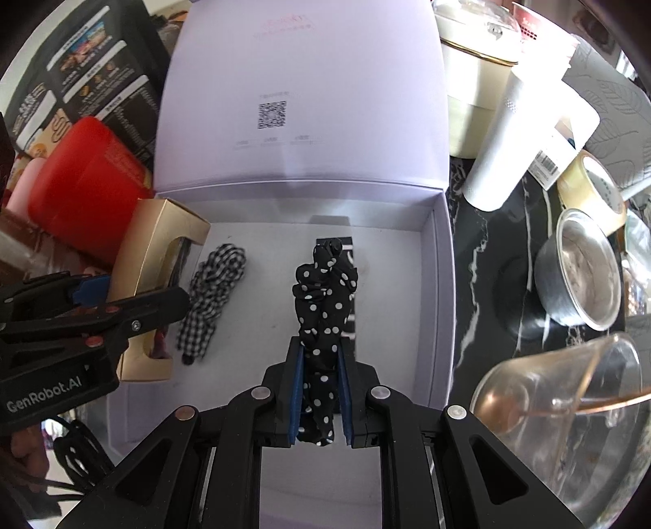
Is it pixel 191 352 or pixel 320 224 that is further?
pixel 320 224

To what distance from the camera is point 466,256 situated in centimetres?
17.7

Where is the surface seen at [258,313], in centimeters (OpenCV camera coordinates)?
(-4.6, 2.7, 18.3)

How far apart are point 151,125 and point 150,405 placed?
26.7 cm

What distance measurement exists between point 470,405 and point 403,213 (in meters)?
0.15

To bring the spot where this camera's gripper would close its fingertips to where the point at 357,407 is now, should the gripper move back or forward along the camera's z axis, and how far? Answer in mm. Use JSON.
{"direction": "back", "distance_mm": 60}

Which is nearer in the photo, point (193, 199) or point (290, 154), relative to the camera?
point (290, 154)

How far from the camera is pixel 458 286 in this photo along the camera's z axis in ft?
0.56

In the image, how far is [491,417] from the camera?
10.4 cm

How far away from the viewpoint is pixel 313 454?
0.15 metres

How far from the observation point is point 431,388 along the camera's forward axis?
120 millimetres

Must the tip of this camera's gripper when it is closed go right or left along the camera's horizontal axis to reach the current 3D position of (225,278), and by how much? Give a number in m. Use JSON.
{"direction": "left", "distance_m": 0.070}

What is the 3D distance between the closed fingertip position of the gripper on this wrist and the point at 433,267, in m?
0.09

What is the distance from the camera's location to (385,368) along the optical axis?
0.16m

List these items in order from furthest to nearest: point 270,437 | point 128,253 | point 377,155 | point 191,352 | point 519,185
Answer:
1. point 519,185
2. point 191,352
3. point 377,155
4. point 128,253
5. point 270,437

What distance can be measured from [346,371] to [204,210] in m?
0.18

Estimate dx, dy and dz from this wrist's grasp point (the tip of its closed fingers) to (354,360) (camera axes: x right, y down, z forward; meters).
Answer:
(0.012, -0.004, -0.035)

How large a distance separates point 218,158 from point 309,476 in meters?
0.24

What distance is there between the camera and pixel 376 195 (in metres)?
0.15

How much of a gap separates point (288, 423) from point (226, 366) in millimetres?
131

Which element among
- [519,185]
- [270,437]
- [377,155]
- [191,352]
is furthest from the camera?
[519,185]

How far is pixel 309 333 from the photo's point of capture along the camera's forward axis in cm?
11.1

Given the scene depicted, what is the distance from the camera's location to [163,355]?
0.394 ft

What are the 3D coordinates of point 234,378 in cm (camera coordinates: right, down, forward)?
(-6.4, 7.6, 17.1)

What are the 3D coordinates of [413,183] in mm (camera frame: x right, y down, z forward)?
(55, -56, 134)

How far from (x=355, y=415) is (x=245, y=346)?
13.0 centimetres

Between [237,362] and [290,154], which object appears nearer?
[290,154]
